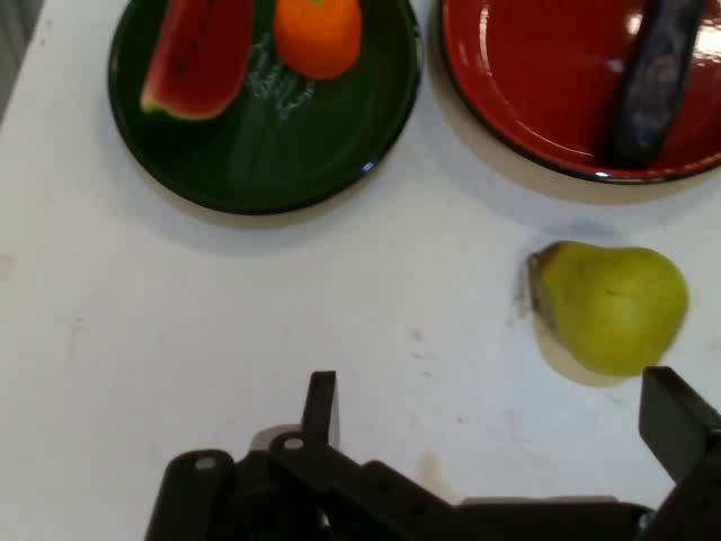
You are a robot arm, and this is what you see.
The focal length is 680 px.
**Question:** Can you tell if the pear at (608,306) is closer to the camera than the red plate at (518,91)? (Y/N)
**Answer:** Y

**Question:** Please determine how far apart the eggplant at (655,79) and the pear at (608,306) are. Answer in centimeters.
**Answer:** around 16.1 cm

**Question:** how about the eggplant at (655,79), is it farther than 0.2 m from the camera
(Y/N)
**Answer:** Y

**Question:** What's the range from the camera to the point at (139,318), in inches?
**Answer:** around 18.7 in

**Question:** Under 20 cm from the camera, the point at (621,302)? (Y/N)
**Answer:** N

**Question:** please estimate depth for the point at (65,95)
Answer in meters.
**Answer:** around 0.523 m

